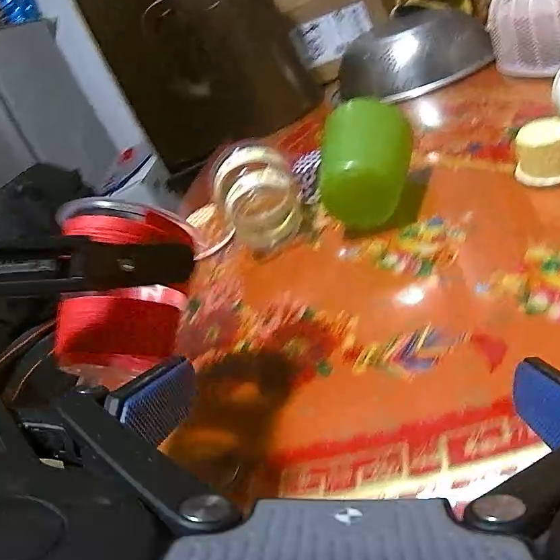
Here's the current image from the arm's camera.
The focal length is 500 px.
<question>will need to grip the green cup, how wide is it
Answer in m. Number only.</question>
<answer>0.062</answer>
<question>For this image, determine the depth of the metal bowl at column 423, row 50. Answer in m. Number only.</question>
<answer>0.590</answer>
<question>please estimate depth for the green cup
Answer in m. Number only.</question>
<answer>0.344</answer>
